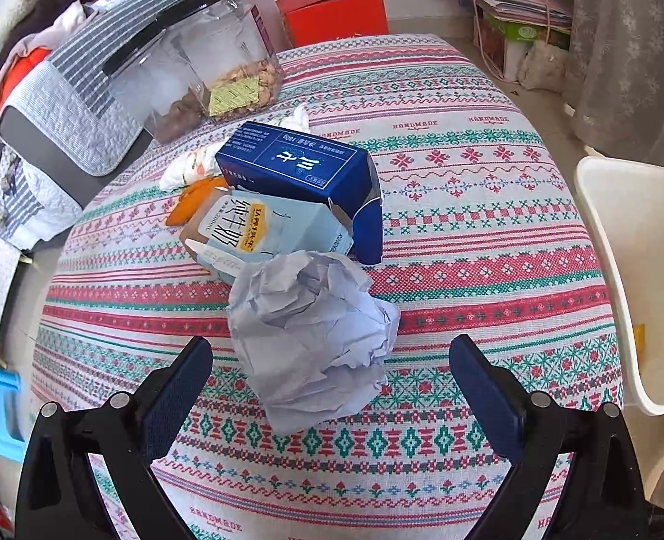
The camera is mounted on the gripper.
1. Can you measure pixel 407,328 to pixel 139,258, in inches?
9.5 in
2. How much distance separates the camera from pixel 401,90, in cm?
24.7 cm
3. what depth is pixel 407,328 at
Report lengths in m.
0.157 m
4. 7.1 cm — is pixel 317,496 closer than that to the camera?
nope
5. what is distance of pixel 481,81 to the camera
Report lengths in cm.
23.4 cm
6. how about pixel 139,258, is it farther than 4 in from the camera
yep
